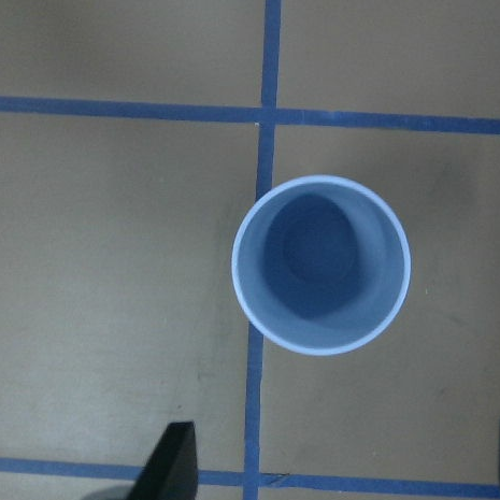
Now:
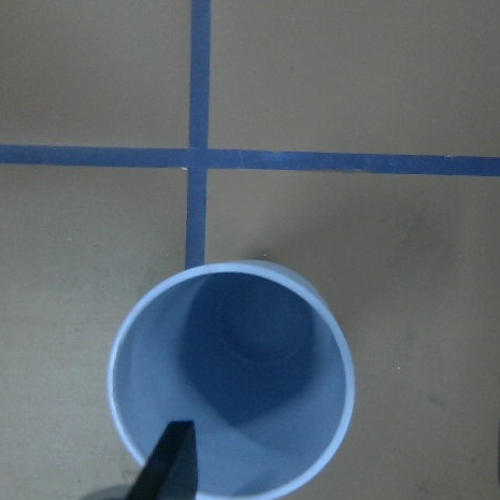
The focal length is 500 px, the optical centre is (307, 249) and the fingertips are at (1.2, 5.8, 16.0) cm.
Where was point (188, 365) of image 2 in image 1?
[266, 276]
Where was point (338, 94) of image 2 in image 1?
[382, 66]
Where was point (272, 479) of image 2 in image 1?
[331, 342]
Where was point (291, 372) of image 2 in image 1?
[341, 289]
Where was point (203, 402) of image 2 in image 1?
[281, 303]
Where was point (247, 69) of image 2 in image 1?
[310, 45]
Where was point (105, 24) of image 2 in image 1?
[197, 8]
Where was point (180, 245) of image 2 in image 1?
[251, 187]
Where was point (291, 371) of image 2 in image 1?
[341, 289]
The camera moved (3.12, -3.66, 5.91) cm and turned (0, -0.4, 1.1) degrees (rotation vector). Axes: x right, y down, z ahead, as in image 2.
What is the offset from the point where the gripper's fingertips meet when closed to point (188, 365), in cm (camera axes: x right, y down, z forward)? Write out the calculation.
Same point in image 1: (266, 276)
Lens distortion: small
With the camera's turn undone = (266, 276) rotated by (0, 0.4, -1.1) degrees = (270, 277)
Disparity in y = 277 - 365 = -88 px
Pixels from centre = 277 - 249 = 28 px
Depth = (focal length × move down - pixels from centre × move ahead) / disparity = (500 × (-3.66) - 28 × 5.91) / (-88) = (-1830 - 165.48) / (-88) = -1995.48 / (-88) = 22.7 cm
Right of the camera = (x - centre x) × depth / focal length = (188 - 307) × 22.7 / 500 = -5.4 cm
Down from the camera = (y - centre y) × depth / focal length = (365 - 249) × 22.7 / 500 = 5.3 cm
From the fingertips = (right, down, depth) - fingertips = (-5.4, 5.3, 22.7) - (1.2, 5.8, 16.0) = (-6.6, -0.5, 6.7) cm
Is that point where the fingertips would close? no
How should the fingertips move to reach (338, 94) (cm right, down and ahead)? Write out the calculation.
Same point in image 1: (382, 66)
Lens distortion: small
With the camera's turn undone = (382, 66) rotated by (0, 0.4, -1.1) degrees = (382, 64)
Disparity in x = 382 - 338 = 44 px
Pixels from centre = 382 - 307 = 75 px
Depth = (focal length × move right - pixels from centre × move ahead) / disparity = (500 × 3.12 - 75 × 5.91) / 44 = (1560 - 443.25) / 44 = 1116.75 / 44 = 25.4 cm
Right of the camera = (x - centre x) × depth / focal length = (338 - 307) × 25.4 / 500 = 1.6 cm
Down from the camera = (y - centre y) × depth / focal length = (94 - 249) × 25.4 / 500 = -7.9 cm
From the fingertips = (right, down, depth) - fingertips = (1.6, -7.9, 25.4) - (1.2, 5.8, 16.0) = (0.4, -13.7, 9.4) cm
Is that point where the fingertips would close? no
